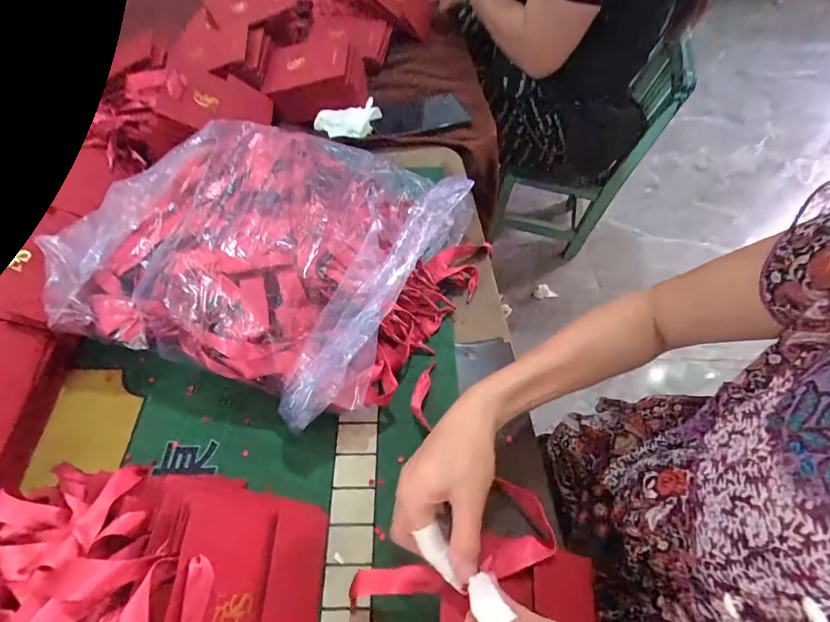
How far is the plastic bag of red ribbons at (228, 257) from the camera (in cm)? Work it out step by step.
Opposite edges: (38, 236), (424, 343)
Real size ≈ 44.7 cm
Size in pixels = √((424 − 38)² + (343 − 236)²) = 401 px
Focal length ≈ 430 px
Depth = focal length × real size / size in pixels = 430 × 44.7 / 401 = 47.9 cm
